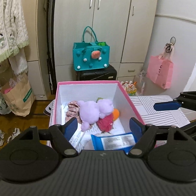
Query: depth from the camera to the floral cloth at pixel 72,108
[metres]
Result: around 0.349 m
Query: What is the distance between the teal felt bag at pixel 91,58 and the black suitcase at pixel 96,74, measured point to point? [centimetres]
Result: around 14.1 cm
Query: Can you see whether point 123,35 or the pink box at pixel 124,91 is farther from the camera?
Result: point 123,35
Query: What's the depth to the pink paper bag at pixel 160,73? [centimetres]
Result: around 95.6 cm
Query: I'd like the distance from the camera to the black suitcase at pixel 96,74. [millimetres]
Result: around 923 mm
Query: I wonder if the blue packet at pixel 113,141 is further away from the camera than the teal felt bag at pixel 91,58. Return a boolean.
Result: false
